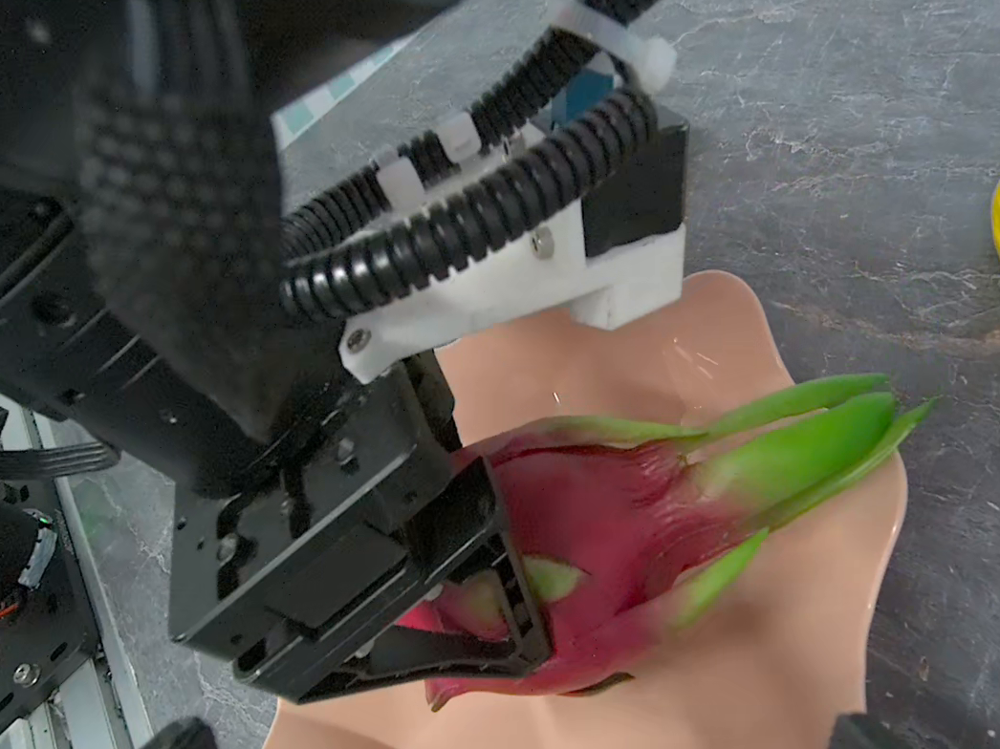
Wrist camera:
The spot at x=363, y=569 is 16.3 cm above the table.
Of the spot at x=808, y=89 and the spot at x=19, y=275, the spot at x=808, y=89 is lower.
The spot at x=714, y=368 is 4.5 cm above the table.
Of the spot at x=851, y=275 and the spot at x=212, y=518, the spot at x=851, y=275 is lower.
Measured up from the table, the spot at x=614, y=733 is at 1.7 cm.
